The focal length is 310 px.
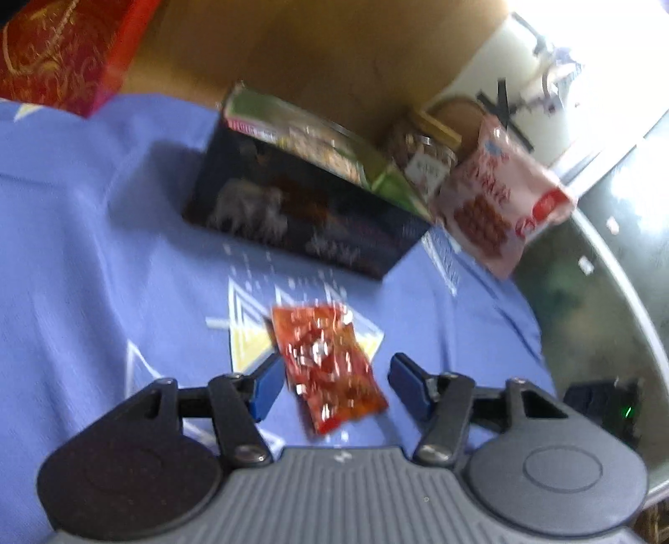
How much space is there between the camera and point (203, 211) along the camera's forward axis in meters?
0.203

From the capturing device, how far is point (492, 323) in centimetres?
42.7

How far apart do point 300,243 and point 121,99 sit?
27.8cm

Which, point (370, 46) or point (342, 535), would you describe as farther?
point (370, 46)

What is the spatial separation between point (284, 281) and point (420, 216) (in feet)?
0.408

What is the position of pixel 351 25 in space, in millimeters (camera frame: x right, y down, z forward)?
(10, -335, 292)

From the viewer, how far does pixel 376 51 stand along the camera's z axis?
1.083 ft

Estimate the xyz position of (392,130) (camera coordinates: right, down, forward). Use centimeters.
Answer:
(7.5, -24.0, 42.8)

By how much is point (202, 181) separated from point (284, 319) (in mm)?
109

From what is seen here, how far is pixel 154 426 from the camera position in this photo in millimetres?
61

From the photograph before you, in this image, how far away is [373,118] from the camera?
426 mm

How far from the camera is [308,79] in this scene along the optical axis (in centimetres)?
35.4

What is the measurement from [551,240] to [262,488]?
769 mm

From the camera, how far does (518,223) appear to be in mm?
474

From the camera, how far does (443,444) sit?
61 millimetres

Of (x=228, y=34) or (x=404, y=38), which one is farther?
(x=404, y=38)

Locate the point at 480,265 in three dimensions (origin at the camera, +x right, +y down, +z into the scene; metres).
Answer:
(0.251, -0.041, 0.530)

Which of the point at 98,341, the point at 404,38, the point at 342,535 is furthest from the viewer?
the point at 404,38

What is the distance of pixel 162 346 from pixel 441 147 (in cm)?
41.5

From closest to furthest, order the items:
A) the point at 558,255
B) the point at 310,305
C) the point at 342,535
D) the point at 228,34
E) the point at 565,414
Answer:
the point at 342,535, the point at 565,414, the point at 310,305, the point at 228,34, the point at 558,255

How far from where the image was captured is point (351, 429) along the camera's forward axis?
0.625 ft

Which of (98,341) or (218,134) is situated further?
(218,134)

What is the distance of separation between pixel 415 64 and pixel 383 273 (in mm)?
314
